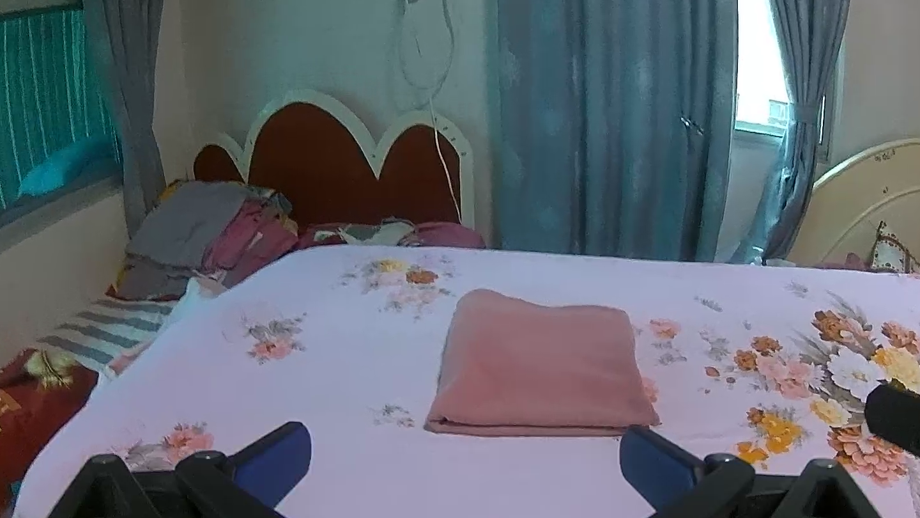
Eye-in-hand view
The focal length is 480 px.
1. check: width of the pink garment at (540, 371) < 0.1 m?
No.
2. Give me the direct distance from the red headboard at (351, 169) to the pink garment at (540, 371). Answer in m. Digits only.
1.53
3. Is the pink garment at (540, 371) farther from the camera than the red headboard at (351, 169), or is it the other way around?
red headboard
